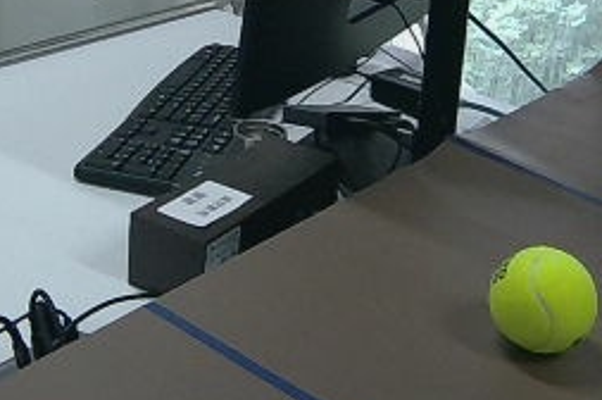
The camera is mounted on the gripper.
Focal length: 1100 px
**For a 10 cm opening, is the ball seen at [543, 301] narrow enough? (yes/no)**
Yes

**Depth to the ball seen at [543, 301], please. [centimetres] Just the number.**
70

